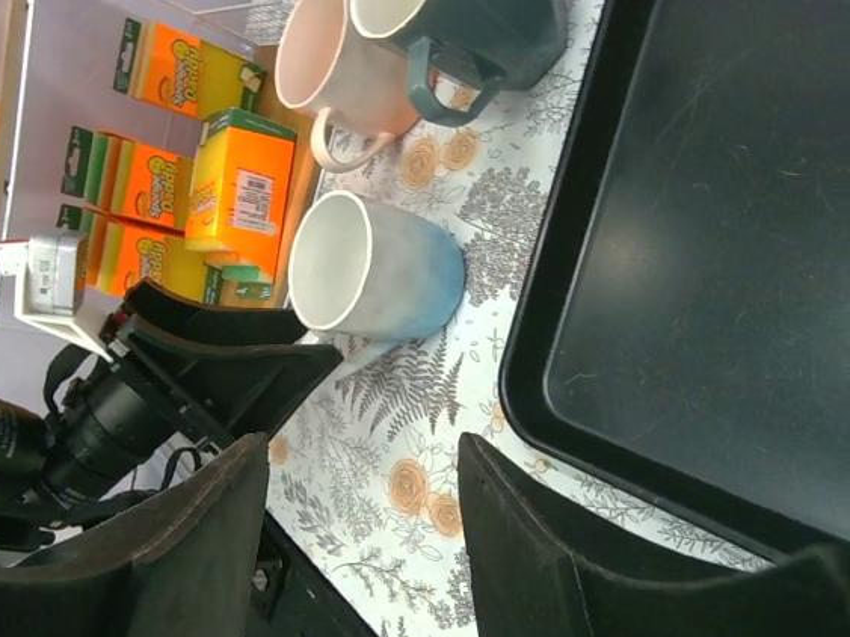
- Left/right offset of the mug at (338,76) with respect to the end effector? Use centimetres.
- Looks like 1.9 cm left.
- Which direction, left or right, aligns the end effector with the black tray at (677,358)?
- Right, judging by the image.
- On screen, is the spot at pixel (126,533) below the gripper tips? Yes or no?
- Yes.
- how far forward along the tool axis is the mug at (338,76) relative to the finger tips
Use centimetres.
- 31.6 cm in the pointing direction.
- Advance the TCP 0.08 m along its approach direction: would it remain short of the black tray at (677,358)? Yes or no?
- Yes
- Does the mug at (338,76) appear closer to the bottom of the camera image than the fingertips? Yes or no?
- No.
